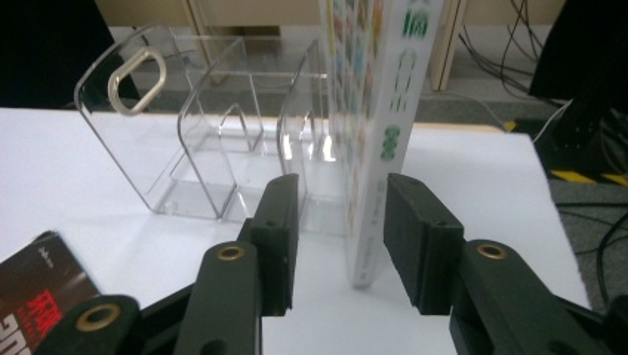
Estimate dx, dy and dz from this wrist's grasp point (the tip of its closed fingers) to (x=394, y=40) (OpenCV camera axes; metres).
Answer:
(0.021, -0.057, 0.006)

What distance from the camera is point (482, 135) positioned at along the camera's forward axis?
15.04 inches

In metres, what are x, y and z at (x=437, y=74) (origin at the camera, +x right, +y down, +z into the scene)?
(0.595, -0.498, 1.539)

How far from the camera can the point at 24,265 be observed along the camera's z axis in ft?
0.989

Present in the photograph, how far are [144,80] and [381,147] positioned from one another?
2062 mm

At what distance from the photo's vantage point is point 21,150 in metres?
0.436

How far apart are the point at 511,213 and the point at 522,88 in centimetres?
154.8

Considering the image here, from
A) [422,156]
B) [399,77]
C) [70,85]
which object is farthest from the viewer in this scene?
[70,85]

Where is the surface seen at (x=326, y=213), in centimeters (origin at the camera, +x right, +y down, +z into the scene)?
(1.3, 3.5, 31.7)

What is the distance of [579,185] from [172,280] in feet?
4.396

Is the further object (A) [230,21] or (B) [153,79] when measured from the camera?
(B) [153,79]

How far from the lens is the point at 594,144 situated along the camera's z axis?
1227 mm

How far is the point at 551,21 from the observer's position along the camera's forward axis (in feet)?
4.080

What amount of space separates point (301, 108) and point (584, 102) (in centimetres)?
125.5

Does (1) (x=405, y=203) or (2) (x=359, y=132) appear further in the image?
(2) (x=359, y=132)

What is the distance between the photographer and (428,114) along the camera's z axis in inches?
57.11

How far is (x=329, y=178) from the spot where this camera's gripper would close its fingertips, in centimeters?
23.8

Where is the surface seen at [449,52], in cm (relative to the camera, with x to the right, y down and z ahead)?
(61.4, -56.9, 144.8)

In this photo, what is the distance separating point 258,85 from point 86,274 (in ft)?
0.866

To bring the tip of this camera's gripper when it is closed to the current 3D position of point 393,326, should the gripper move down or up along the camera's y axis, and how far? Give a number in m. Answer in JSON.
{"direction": "down", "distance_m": 0.105}

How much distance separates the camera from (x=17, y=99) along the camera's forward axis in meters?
1.301

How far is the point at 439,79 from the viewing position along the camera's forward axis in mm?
1541

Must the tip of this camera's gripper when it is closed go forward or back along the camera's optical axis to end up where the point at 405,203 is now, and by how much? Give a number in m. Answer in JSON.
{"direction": "back", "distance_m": 0.029}

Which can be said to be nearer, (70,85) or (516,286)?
(516,286)

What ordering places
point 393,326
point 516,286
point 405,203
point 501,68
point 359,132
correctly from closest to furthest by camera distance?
point 516,286 → point 405,203 → point 359,132 → point 393,326 → point 501,68

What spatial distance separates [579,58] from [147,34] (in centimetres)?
135.2

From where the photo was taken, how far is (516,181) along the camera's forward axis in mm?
330
